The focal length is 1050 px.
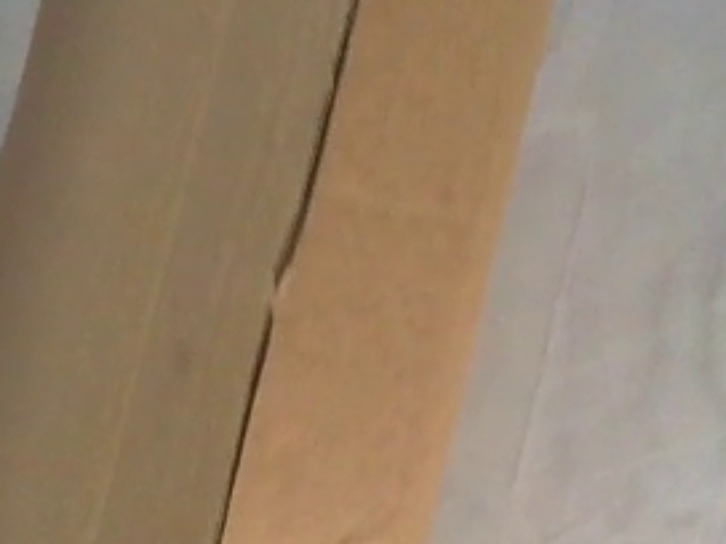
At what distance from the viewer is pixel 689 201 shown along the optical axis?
342mm

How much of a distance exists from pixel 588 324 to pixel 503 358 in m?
0.029

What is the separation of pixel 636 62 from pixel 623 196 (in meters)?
0.046

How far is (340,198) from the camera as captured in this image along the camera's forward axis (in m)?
0.123

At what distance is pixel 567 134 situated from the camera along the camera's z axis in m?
0.347

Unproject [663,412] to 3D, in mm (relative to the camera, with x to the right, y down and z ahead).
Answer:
(90, 43, 322)

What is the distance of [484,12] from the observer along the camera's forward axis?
136mm

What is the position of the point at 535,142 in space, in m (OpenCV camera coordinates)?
(0.054, -0.040, 0.346)

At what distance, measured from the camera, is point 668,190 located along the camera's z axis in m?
0.343

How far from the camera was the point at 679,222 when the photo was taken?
340mm

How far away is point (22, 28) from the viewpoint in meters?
0.348

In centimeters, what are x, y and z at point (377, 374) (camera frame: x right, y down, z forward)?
(0.2, 1.3, 12.7)

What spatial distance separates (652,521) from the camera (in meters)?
0.313

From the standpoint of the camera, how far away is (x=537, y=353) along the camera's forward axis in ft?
1.068
